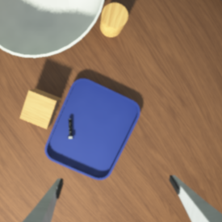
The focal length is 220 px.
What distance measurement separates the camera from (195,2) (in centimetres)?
34.5

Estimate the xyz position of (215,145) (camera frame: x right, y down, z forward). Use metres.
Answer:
(0.195, 0.065, 0.386)

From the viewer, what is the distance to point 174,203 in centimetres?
39.7

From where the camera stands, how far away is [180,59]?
1.174 ft

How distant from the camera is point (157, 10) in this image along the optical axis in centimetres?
34.3

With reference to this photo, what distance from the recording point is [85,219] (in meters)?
0.387

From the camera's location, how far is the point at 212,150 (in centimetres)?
38.7

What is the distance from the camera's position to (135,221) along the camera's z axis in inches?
15.57

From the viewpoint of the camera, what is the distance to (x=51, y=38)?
0.326 m

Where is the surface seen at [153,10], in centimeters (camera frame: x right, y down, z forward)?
(7.2, -16.8, 34.3)

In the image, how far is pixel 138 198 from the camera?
0.388m
